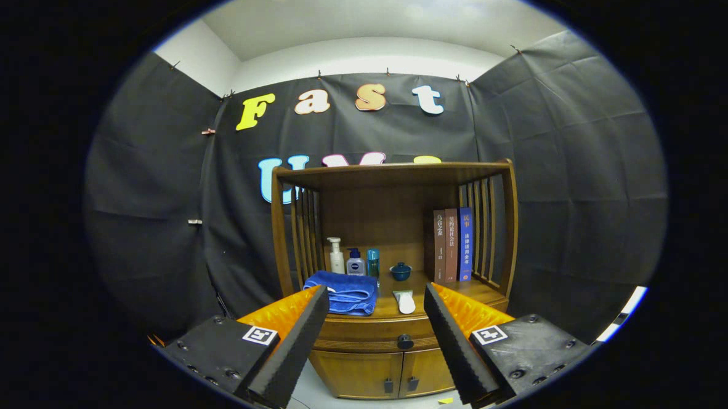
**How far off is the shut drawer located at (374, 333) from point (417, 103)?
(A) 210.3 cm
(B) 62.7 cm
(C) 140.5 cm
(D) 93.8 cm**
C

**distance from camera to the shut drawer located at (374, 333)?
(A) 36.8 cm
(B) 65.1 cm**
A

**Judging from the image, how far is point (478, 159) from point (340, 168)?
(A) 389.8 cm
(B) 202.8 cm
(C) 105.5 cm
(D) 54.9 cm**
C

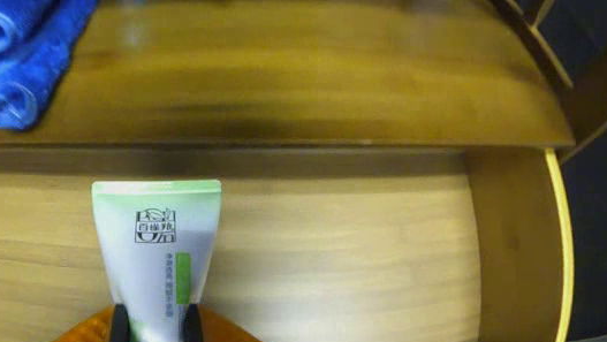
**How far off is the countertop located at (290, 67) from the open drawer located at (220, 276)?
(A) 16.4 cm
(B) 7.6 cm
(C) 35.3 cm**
A

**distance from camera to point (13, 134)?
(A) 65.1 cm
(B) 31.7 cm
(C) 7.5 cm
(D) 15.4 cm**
D

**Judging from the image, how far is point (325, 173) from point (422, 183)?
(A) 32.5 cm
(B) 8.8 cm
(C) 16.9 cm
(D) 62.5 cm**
B

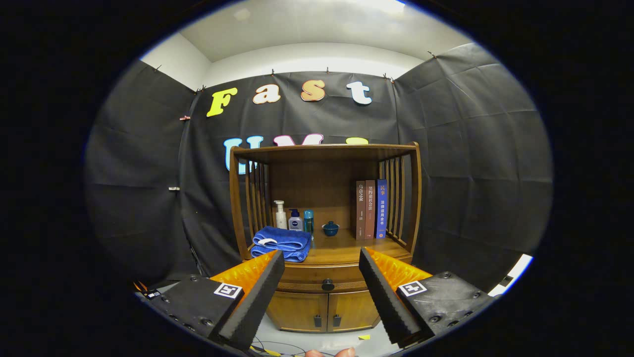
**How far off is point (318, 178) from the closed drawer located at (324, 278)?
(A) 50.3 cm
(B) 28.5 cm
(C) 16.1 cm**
A

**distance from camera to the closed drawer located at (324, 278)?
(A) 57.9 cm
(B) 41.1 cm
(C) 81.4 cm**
B

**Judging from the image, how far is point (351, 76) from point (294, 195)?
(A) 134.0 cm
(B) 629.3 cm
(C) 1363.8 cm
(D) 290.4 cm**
A

